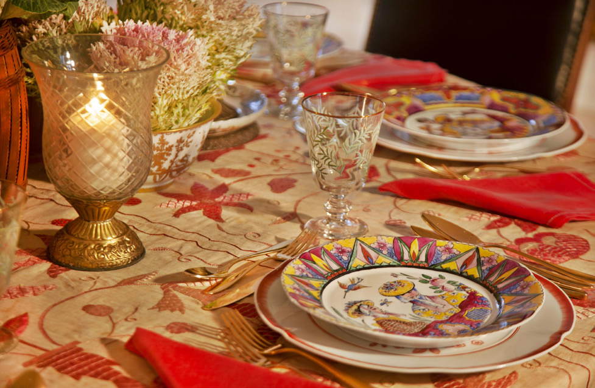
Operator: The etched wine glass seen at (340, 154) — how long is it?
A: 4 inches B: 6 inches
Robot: B
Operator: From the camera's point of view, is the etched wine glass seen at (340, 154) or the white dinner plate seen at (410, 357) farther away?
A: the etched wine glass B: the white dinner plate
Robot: A
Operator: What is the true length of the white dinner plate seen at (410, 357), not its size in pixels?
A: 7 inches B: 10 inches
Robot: B
